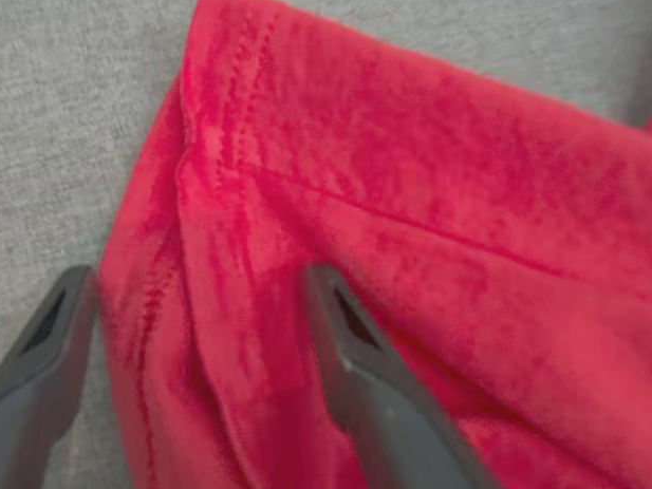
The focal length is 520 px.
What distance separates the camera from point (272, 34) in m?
0.108

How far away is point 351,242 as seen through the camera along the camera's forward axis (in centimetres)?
10.8

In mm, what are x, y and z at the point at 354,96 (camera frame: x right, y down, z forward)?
(6, -30, 109)

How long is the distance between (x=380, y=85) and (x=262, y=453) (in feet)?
0.248

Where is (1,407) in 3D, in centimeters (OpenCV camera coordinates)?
(-4.4, 2.3, 6.4)

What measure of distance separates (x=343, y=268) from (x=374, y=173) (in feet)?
0.068

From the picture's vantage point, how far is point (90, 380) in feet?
0.300

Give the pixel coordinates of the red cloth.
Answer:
(488,261)

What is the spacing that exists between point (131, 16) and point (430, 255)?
0.085 meters

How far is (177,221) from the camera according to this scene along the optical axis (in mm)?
103

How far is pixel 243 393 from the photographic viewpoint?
0.316 feet

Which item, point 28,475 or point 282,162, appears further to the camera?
point 282,162

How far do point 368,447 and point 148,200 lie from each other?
0.062 m

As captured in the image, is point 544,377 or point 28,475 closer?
point 28,475

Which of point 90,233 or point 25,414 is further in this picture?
point 90,233

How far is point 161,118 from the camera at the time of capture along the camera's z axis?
10.8 cm

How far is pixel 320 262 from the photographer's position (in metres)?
0.110

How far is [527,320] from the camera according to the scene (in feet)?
0.348
